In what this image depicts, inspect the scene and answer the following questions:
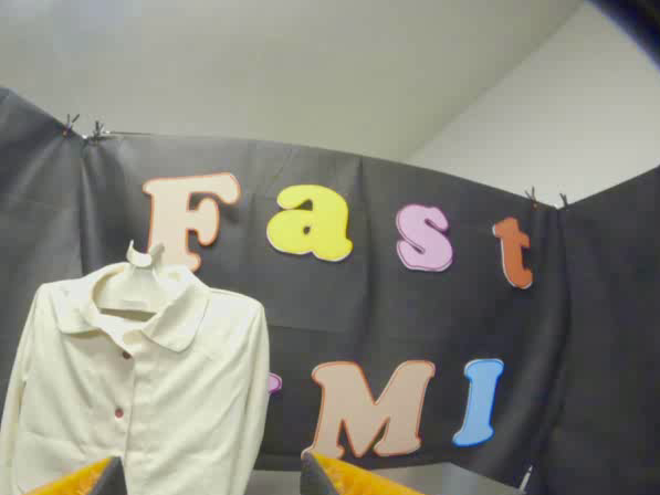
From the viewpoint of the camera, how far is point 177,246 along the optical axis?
85.2cm

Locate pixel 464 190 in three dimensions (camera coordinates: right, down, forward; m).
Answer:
(0.477, -0.235, 1.187)

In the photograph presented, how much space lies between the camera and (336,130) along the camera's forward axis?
7.688 ft

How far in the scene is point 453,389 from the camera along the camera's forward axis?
92.1cm

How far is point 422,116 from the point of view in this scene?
2249 millimetres

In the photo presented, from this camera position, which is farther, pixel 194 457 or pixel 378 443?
pixel 378 443

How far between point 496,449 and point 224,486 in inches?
36.67

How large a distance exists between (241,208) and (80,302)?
0.556 m

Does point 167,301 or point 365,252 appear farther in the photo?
point 365,252

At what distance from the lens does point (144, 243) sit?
2.746 ft

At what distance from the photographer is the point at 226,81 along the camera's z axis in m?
1.858

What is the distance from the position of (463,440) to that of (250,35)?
2226 mm

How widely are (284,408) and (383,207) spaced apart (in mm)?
686

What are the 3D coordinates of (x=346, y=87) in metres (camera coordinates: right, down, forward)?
(0.173, -1.118, 2.030)

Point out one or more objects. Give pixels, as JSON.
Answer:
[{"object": "hanger", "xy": [140, 281]}]

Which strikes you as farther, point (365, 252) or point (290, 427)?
point (365, 252)

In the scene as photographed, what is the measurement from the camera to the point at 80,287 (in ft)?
1.530

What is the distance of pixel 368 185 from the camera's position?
3.540 ft
